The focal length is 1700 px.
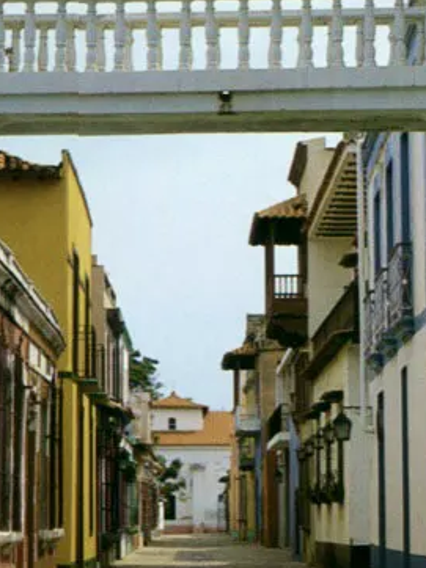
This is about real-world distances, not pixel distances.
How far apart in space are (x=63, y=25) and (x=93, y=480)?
21059 millimetres

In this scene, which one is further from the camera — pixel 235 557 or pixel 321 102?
pixel 235 557

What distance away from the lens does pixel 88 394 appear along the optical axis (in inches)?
1245

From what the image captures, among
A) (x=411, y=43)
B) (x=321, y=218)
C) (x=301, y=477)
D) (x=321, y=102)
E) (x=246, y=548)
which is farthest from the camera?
(x=246, y=548)

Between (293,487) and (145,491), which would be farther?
(145,491)

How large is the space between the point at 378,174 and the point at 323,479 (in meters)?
9.97

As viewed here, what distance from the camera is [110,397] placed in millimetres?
36831

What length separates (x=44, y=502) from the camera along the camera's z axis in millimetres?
23796

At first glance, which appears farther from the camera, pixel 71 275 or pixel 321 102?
pixel 71 275

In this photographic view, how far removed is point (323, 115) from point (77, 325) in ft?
51.6

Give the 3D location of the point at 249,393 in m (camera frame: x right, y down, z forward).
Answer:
(1.49, 4.49, 69.86)

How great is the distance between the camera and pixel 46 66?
1309 cm

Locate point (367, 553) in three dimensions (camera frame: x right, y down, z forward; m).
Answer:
(2.41, 4.22, 26.50)

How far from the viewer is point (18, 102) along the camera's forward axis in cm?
1297

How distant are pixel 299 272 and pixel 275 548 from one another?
19522 millimetres

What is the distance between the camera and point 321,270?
111 ft

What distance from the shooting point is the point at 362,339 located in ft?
80.7

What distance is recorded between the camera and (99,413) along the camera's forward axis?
3635cm

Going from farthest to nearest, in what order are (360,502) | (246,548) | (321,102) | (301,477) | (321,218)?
1. (246,548)
2. (301,477)
3. (321,218)
4. (360,502)
5. (321,102)

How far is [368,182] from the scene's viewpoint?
24090 millimetres

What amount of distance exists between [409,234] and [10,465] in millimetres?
5186

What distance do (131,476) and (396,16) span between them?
41.1m

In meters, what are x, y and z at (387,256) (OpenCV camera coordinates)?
(2.19, -0.34, 21.47)
